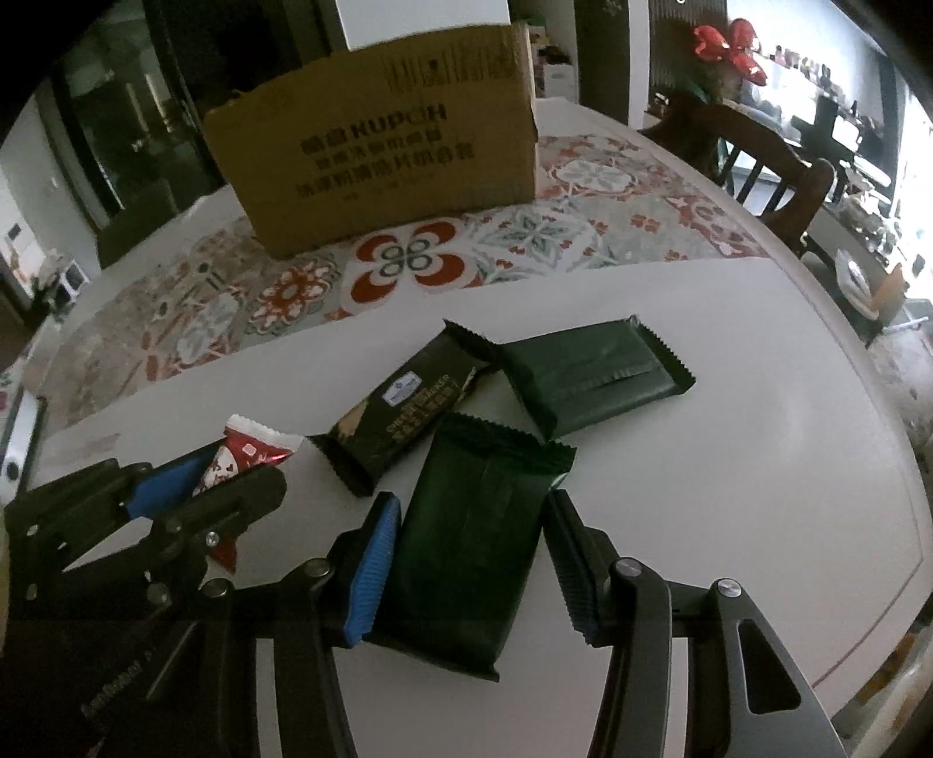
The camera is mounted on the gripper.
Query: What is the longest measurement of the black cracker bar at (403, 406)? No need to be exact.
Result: 81 millimeters.
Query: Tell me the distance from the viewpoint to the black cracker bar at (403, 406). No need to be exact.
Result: 154 millimeters.
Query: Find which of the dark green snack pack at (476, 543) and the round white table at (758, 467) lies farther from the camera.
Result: The round white table.
